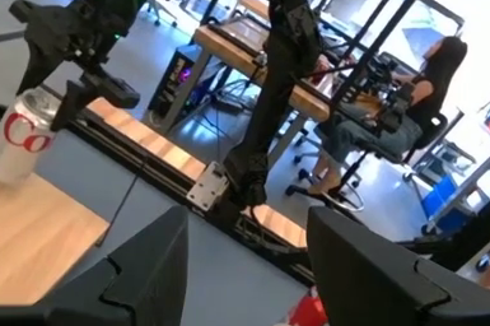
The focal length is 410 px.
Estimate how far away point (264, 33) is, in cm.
259.1
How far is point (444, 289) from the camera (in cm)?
6.2
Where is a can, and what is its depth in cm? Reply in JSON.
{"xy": [21, 140], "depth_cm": 51.3}
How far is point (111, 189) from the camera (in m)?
0.763
